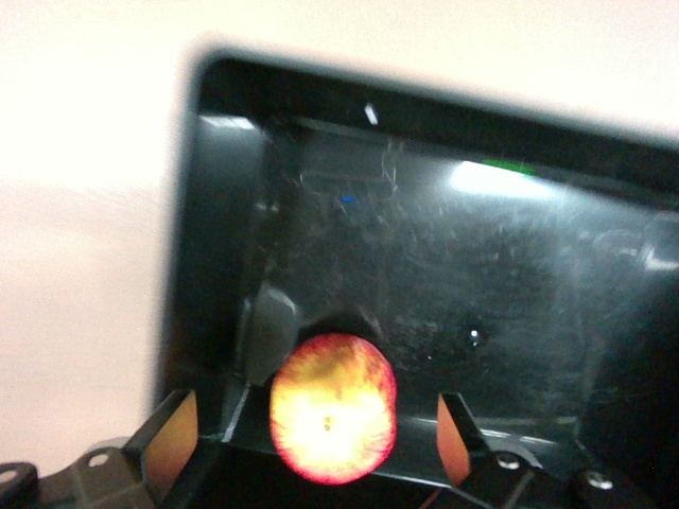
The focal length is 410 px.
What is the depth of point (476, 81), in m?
0.235
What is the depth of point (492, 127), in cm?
17.0
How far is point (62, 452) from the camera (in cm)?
29.2
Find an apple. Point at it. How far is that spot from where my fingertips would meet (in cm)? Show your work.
Where the fingertips would meet: pixel (317, 414), depth ~ 16.4 cm
Apple: pixel (333, 409), depth ~ 19.9 cm
Forward = object depth - fingertip depth = 19.9 - 16.4 = 3.5 cm
Right of the fingertips ~ 0.6 cm
Down from the fingertips ~ 1.1 cm
Total distance = sqrt(forward**2 + right**2 + down**2) = sqrt(3.5**2 + 0.6**2 + 1.1**2) = 3.7 cm
